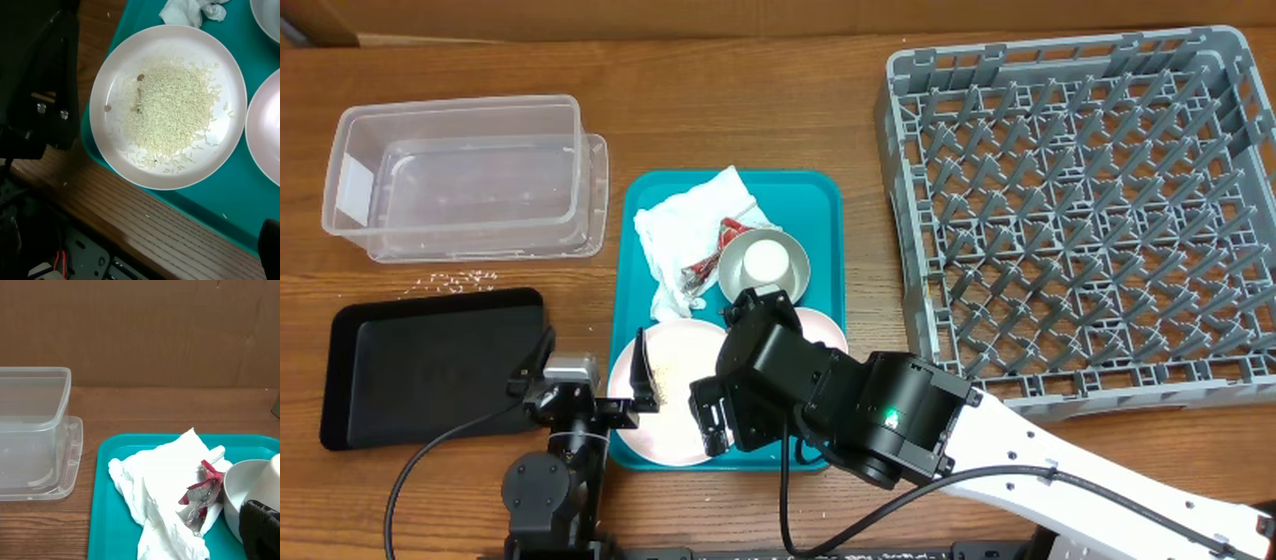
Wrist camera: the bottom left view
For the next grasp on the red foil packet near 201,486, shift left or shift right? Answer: Right.
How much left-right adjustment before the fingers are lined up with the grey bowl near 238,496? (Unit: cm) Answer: Right 14.0 centimetres.
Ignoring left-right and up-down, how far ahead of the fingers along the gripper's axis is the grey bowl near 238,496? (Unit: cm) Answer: Around 15.9 centimetres.
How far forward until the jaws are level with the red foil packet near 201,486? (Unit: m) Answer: Around 0.167 metres.
